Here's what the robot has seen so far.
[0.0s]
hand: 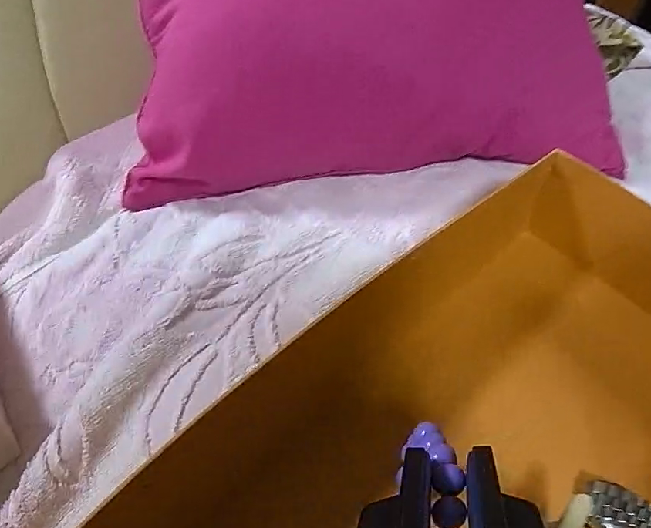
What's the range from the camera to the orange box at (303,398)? approximately 16.6 centimeters
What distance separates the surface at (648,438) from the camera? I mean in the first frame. approximately 17.0 centimeters
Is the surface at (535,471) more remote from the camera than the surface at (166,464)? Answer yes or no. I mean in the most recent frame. yes
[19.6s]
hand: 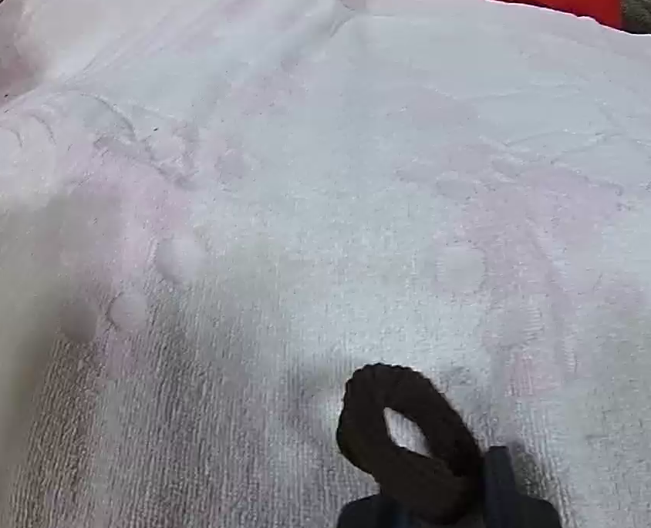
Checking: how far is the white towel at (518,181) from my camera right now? approximately 19.1 centimeters
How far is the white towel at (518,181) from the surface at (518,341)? approximately 8.3 centimeters
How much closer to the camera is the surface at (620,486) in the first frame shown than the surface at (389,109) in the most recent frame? 9.3 centimeters
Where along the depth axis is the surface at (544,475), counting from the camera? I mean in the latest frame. approximately 11.0 centimeters
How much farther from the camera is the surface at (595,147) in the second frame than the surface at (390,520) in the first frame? 13.5 centimeters
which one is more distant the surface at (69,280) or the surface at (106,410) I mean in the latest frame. the surface at (69,280)
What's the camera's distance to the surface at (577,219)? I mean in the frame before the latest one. approximately 23.9 centimeters
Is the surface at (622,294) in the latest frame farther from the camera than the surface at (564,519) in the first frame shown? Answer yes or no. yes
